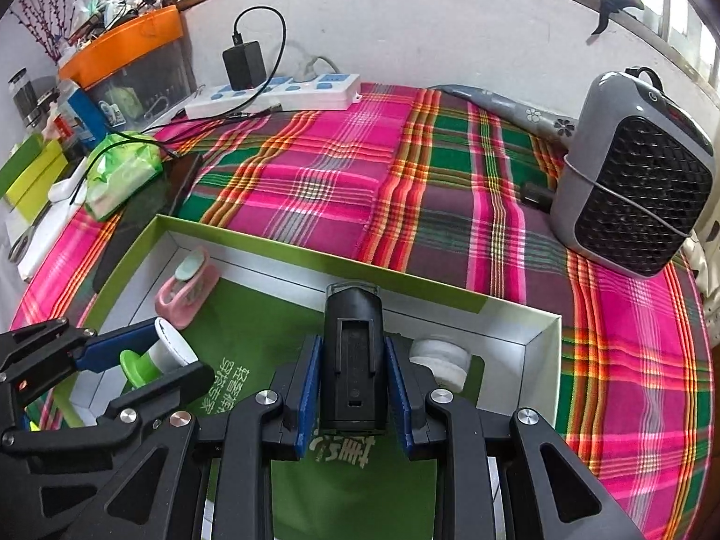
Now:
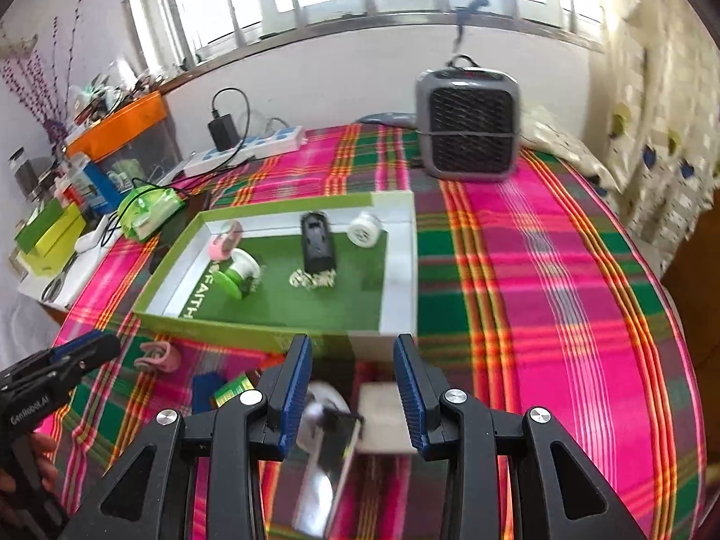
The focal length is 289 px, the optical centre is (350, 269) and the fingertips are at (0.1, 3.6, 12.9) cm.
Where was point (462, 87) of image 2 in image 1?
[663, 134]
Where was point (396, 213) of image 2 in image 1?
[510, 332]
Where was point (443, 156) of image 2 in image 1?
[591, 220]
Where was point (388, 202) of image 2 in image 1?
[504, 315]
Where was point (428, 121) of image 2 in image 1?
[599, 163]
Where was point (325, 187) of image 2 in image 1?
[383, 203]
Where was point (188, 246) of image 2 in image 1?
[136, 270]
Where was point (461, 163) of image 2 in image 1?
[608, 241]
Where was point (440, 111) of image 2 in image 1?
[617, 158]
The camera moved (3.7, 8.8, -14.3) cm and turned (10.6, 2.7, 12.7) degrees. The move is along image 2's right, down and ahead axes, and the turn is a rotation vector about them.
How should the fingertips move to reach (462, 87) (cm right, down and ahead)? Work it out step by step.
Match in image 1: (663, 134)
Lens distortion: too large to triangulate
Depth by eye ≈ 22.8 cm
Right of the camera ≈ 11.1 cm
Down from the camera ≈ -18.1 cm
From the fingertips = (right, down, depth) - fingertips = (11.1, -18.1, 22.8) - (0.1, 3.6, 12.9) = (11.0, -21.7, 9.9) cm
Between the fingers? no
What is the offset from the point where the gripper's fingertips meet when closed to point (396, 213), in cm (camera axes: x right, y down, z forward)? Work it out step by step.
Match in image 1: (510, 332)
Lens distortion: significant, but it mostly cancels in the depth
With the camera's turn undone = (510, 332) rotated by (-10.6, -2.7, -12.7) degrees = (516, 351)
Shift in y = 351 - 213 = 138 px
Pixels from centre = 351 - 269 = 82 px
Depth = (focal length · move down - pixels from centre · move ahead) / shift = (289 · 8.8 - 82 · (-14.3)) / 138 = (2543.2 - (-1172.6)) / 138 = 3715.8 / 138 = 26.9 cm
Right of the camera = (x - centre x) · depth / focal length = (396 - 350) · 26.9 / 289 = 4.3 cm
Down from the camera = (y - centre y) · depth / focal length = (213 - 269) · 26.9 / 289 = -5.2 cm
From the fingertips = (right, down, depth) - fingertips = (4.3, -5.2, 26.9) - (0.1, 3.6, 12.9) = (4.2, -8.8, 14.0) cm
Between the fingers? no
